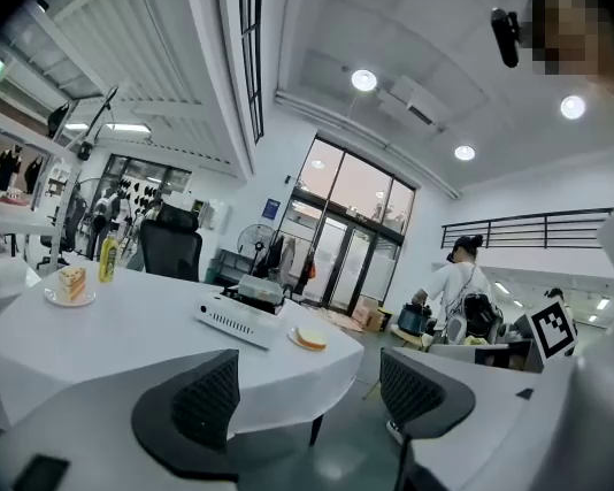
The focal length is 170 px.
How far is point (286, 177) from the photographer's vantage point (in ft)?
13.71

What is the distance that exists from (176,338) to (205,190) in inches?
170.61

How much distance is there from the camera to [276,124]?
4216mm

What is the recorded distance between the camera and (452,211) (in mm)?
4780

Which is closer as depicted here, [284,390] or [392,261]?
[284,390]

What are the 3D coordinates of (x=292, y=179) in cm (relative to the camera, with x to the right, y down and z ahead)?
(-35.8, -162.9, 419.3)

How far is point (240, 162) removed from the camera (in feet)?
10.21

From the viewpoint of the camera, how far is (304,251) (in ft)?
14.45

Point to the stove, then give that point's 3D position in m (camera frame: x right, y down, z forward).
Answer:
(236,317), at (-0.204, 0.204, 0.450)

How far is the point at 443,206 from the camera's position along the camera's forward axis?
4976mm

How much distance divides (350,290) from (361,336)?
60.97 inches

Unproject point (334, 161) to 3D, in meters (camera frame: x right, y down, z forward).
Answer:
(0.758, -2.427, 4.746)

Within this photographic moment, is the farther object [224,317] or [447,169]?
[447,169]

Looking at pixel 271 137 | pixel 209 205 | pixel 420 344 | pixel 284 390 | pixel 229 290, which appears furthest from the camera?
pixel 271 137

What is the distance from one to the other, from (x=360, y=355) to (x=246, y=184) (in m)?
4.20

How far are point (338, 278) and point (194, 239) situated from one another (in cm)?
380.8

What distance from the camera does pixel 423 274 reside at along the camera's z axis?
15.357 feet

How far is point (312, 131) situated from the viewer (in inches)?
173.58
